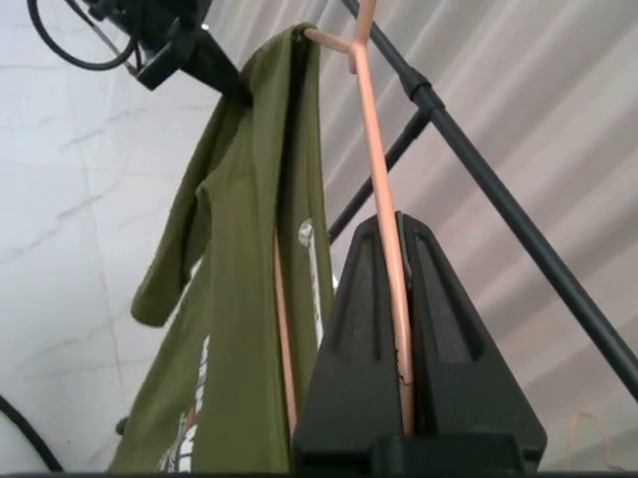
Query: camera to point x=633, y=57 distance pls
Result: 89.0 cm.
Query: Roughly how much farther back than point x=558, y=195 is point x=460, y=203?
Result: 27.8 cm.
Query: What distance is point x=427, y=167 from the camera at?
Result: 135.7 cm.
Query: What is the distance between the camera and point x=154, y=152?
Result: 184.4 cm.
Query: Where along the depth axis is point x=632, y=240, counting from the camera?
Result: 90.1 cm.
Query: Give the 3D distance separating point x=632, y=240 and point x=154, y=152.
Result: 171.7 cm.
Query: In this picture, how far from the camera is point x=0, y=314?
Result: 118.7 cm.
